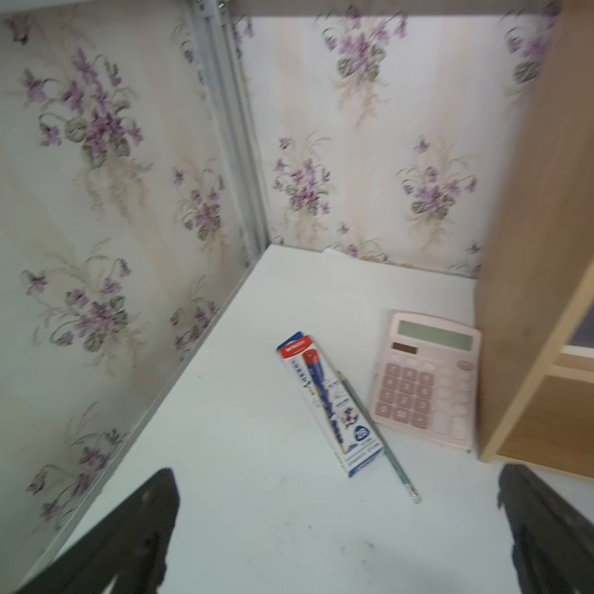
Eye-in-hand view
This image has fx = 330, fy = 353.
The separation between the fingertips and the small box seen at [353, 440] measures 30 cm.
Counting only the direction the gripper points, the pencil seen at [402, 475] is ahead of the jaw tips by 18 cm.
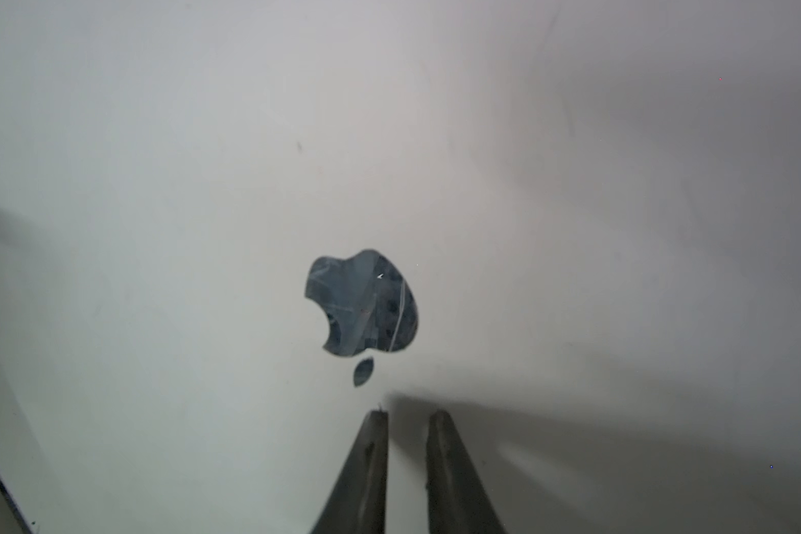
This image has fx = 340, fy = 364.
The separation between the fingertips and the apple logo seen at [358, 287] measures 4 cm.
